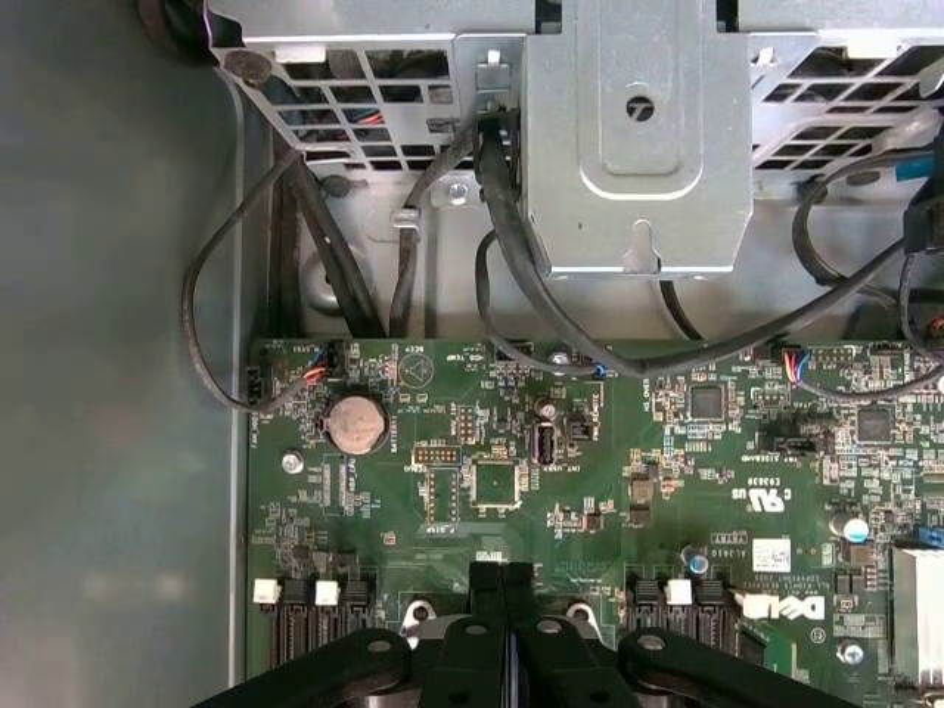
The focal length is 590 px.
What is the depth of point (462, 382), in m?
0.21
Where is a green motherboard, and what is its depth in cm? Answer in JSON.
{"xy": [428, 457], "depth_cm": 20.7}
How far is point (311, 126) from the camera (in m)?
0.18
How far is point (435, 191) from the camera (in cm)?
22.2
